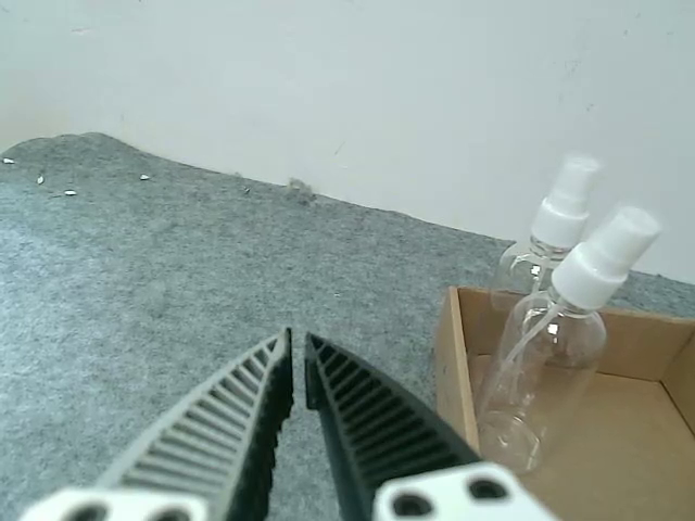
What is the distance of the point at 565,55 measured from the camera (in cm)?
41.1

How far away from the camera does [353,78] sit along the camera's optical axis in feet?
1.559

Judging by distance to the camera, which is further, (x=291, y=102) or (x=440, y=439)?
(x=291, y=102)

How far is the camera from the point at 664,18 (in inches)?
14.76

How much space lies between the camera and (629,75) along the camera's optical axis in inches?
15.97

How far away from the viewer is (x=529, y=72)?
42.7cm

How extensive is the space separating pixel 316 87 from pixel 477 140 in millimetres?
166

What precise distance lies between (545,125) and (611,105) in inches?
2.12

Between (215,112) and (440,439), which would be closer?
(440,439)

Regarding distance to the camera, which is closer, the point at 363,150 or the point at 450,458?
the point at 450,458

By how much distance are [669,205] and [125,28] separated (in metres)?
0.557

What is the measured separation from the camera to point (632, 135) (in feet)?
1.419

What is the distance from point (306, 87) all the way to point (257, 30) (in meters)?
0.068

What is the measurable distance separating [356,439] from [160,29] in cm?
51.2

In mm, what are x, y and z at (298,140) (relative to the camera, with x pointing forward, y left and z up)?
(532, 44, 127)

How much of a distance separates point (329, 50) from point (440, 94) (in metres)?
0.112

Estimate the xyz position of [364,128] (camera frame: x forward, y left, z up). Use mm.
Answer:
(504, -26, 132)

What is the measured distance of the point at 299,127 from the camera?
20.56 inches

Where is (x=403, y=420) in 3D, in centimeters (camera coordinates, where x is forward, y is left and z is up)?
(9.9, -1.3, -3.2)

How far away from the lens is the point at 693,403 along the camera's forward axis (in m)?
0.330

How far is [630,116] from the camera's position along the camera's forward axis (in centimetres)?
42.5
